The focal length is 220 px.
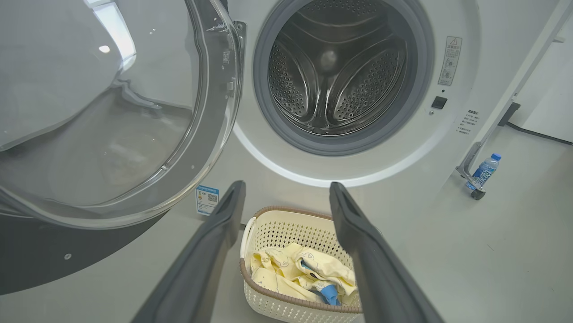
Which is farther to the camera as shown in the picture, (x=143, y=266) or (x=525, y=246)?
(x=525, y=246)

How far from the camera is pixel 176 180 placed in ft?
0.93

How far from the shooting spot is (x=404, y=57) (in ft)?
1.30

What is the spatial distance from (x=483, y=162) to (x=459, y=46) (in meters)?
1.05

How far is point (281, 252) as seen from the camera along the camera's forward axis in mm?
566

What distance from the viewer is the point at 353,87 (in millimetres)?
463

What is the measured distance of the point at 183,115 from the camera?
309mm

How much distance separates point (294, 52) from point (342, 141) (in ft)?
0.70

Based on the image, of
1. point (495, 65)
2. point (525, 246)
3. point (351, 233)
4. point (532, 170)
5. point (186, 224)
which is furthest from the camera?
point (532, 170)

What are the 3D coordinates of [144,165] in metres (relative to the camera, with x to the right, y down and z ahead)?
(-0.185, 0.012, 0.285)

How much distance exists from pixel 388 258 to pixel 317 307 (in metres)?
0.39

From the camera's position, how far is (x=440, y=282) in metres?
0.63

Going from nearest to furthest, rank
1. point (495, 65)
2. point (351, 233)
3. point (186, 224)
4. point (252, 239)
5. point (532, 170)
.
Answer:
point (351, 233)
point (495, 65)
point (252, 239)
point (186, 224)
point (532, 170)

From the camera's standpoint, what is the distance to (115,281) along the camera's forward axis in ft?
1.55

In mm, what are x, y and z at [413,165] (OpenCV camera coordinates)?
(274, 20, 470)

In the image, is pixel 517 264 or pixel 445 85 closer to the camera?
pixel 445 85

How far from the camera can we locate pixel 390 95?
44.6 cm

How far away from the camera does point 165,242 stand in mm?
574

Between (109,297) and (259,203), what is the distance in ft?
1.23

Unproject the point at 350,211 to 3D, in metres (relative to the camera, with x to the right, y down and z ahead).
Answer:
(0.026, 0.022, 0.089)

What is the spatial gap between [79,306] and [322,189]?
565 mm

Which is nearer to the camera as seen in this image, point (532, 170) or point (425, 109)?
point (425, 109)

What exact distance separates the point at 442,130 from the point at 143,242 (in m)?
0.74
